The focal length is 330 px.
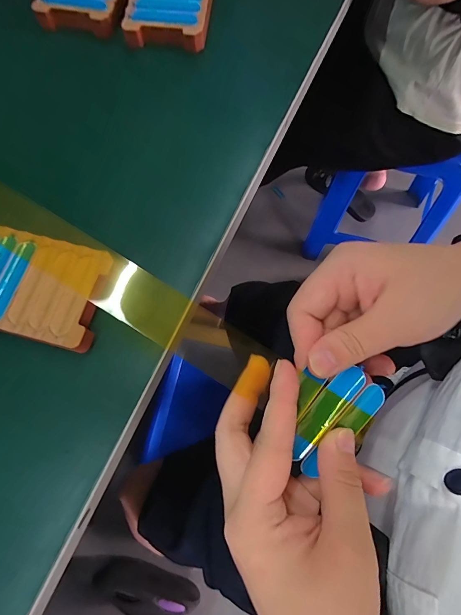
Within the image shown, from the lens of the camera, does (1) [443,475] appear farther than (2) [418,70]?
No

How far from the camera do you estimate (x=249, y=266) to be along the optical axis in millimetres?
1008

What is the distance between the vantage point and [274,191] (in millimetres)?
1111

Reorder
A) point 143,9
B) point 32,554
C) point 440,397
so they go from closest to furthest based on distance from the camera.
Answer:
point 440,397
point 143,9
point 32,554

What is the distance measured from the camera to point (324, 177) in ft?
3.04

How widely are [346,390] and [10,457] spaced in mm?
622

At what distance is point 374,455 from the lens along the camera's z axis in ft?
0.79

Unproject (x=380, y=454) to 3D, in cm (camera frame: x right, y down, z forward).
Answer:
(11.8, 11.6, 23.9)

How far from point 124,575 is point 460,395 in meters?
0.84

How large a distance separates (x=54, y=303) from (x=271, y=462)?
18.5 cm

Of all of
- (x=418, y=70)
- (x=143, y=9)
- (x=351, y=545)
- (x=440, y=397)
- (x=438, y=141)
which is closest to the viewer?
(x=351, y=545)

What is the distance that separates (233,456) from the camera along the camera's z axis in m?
0.17

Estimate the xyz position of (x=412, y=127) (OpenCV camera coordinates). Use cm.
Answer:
(30.4, -29.0, 56.7)

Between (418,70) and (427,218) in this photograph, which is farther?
(427,218)

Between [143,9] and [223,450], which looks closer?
[223,450]

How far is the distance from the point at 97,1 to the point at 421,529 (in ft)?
1.62

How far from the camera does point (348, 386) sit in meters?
0.17

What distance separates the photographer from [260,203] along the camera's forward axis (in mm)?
1101

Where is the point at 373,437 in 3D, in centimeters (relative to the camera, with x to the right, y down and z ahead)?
(11.7, 10.7, 25.0)

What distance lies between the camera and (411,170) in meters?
0.69

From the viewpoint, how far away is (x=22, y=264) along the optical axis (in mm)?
249

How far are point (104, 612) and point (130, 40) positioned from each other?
3.490 ft
